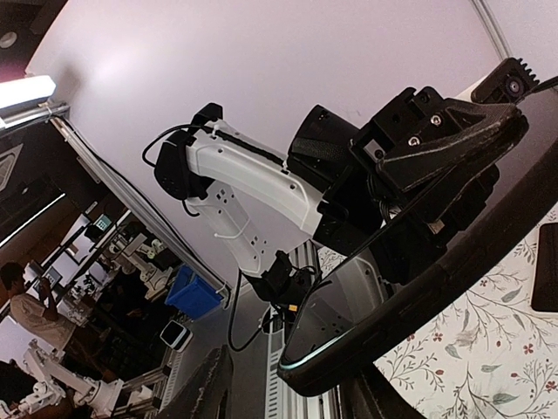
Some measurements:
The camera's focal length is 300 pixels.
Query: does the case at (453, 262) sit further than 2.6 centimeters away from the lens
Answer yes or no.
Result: Yes.
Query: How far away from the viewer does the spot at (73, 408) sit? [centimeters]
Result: 68.8 centimeters.
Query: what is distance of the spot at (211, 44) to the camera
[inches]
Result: 23.0 inches.
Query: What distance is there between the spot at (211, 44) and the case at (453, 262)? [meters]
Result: 0.676 meters.
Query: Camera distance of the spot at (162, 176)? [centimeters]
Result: 38.4 centimeters.
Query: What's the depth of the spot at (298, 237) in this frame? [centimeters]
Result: 80.5 centimeters.
